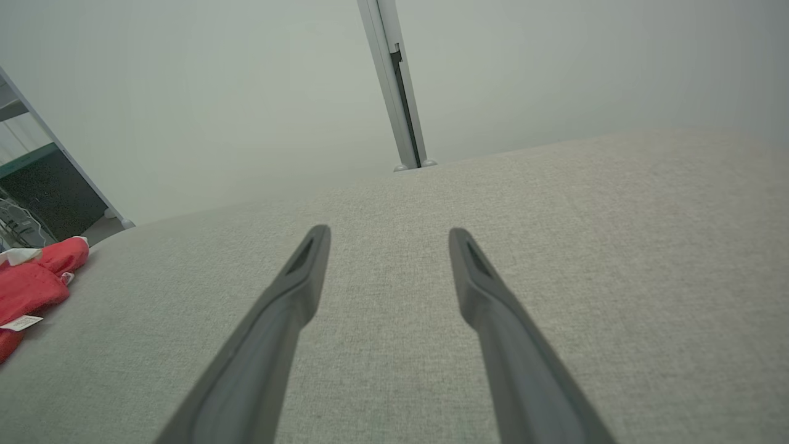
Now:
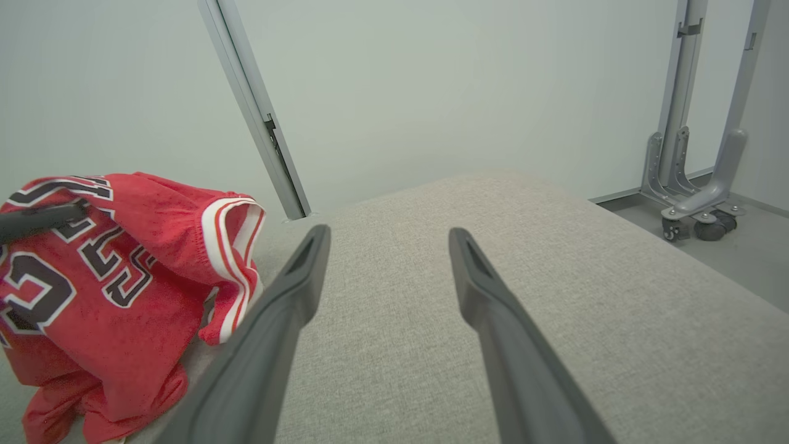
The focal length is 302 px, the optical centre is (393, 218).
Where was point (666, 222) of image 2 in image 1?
out of view
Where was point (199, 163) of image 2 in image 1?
[322, 98]
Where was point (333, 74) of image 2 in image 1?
out of view
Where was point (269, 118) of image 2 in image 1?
[396, 49]
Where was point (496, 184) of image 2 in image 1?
[711, 146]
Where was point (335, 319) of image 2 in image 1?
hidden
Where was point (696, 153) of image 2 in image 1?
out of view
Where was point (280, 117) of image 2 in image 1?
[409, 48]
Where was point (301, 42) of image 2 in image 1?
out of view
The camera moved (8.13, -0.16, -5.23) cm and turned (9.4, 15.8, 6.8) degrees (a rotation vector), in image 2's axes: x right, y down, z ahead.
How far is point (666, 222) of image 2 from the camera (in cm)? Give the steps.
Same point in image 1: out of view, so can't triangulate
Depth ≈ 72.8 cm
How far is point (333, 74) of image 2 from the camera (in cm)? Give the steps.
Same point in image 1: out of view, so can't triangulate
Depth ≈ 65.8 cm
